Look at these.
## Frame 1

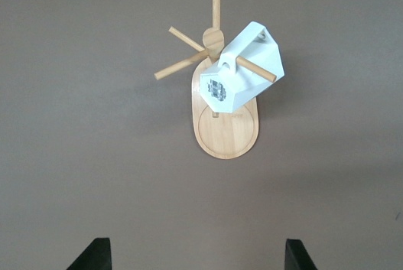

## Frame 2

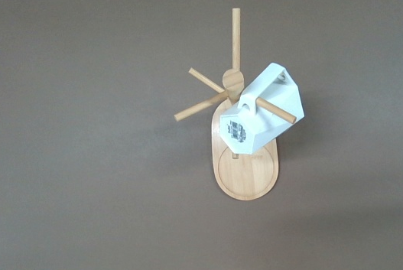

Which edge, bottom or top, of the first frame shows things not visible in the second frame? bottom
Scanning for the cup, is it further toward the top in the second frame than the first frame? no
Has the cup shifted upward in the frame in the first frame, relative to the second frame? yes
